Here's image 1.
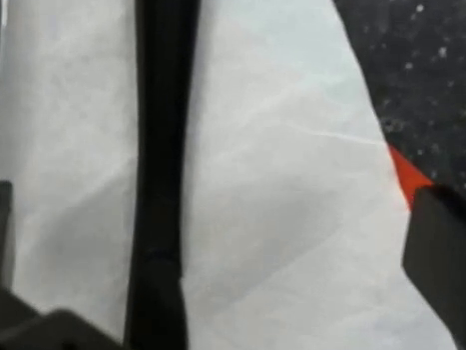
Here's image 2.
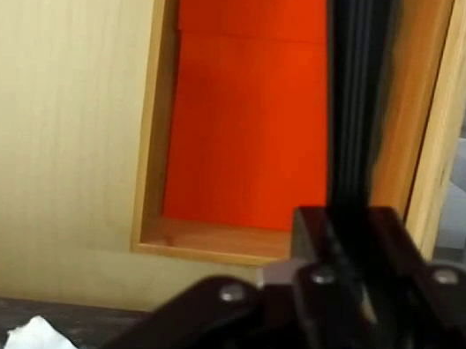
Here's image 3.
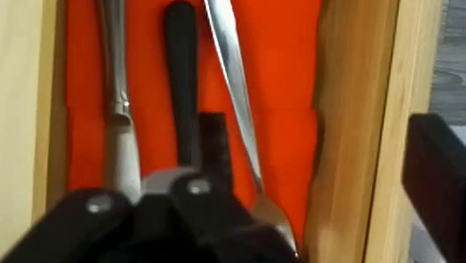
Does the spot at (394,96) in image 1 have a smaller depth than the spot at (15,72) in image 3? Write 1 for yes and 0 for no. 1
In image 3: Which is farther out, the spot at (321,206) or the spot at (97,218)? spot at (321,206)
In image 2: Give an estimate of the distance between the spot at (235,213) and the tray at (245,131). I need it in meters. 0.054
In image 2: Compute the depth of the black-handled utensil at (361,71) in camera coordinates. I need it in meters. 0.144
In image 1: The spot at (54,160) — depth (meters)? 0.167
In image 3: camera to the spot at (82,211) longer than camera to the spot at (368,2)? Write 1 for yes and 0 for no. 0
